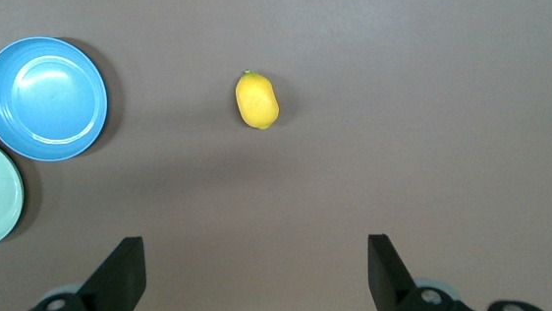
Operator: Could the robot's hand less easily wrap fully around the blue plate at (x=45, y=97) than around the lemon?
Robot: yes
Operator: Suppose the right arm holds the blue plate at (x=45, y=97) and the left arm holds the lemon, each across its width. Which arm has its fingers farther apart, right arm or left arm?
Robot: right arm
